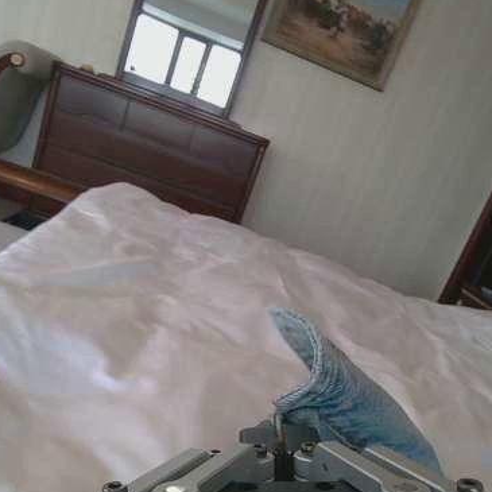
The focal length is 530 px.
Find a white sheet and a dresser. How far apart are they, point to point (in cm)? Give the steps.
White sheet: pixel (113, 344), depth: about 55.4 cm
Dresser: pixel (107, 131), depth: about 276.5 cm
Gap in the image plane: about 114.3 cm
Depth gap = 276.5 - 55.4 = 221.1 cm
Distance = sqrt(gap in the image plane^2 + depth gap^2) = sqrt(114.3^2 + 221.1^2) = 248.9 cm
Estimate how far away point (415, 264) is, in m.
3.654
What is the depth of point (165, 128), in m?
2.784
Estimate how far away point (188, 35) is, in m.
3.037
